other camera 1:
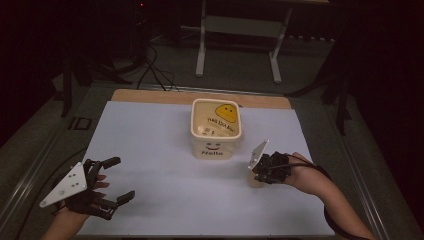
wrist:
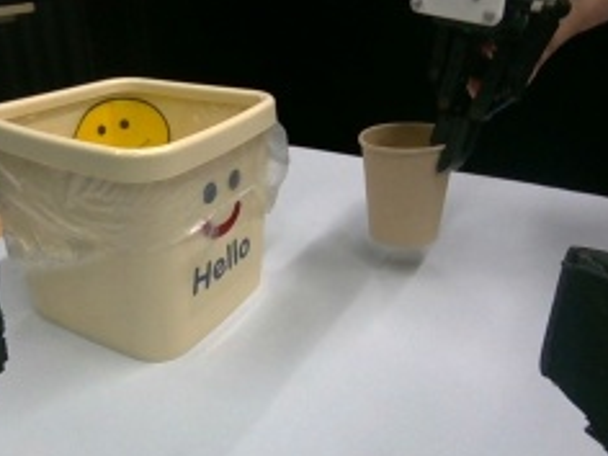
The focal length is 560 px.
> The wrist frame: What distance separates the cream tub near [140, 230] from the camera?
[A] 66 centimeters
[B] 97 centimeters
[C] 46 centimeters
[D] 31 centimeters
D
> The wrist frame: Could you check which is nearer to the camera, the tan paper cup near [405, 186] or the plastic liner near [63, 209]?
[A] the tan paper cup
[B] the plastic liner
B
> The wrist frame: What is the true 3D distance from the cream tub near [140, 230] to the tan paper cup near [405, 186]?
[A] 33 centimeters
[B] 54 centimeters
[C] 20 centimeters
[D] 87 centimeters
C
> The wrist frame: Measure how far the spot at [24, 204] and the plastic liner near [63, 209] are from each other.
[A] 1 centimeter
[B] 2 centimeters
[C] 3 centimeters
C
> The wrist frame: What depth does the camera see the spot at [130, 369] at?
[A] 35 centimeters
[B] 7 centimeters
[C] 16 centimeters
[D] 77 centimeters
A
